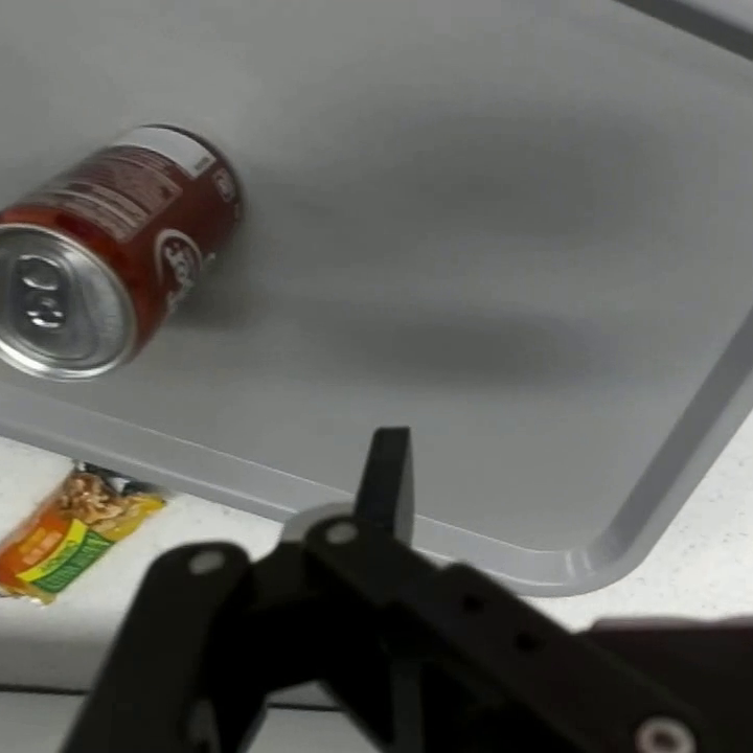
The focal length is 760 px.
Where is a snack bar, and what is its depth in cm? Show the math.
Pixel: (68, 534)
Endpoints: (40, 503), (92, 564)
Apparent size = √((92 − 40)² + (564 − 503)²) = 80 px
Real size ≈ 4.3 cm
Distance from the camera = focal length × real size ÷ apparent size = 760 × 4.3 ÷ 80 = 40.9 cm
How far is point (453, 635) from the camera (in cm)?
8.4
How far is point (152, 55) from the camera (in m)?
0.290
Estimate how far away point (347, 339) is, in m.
0.354
